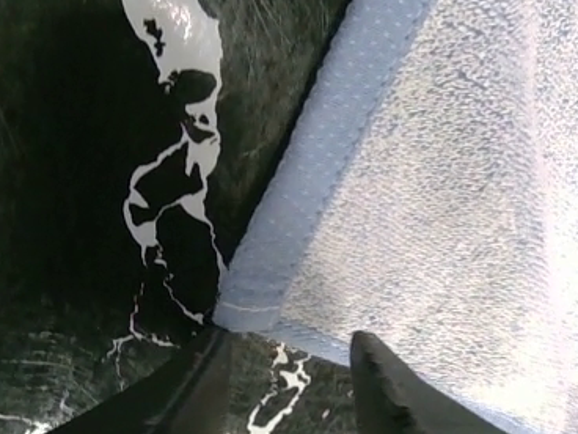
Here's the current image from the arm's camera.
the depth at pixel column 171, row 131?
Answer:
12.6 cm
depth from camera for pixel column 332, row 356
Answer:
16.6 cm
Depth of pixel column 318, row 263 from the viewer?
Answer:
15.2 cm
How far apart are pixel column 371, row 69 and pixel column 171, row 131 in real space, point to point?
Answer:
4.6 cm
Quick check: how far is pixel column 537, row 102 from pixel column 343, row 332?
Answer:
7.8 cm
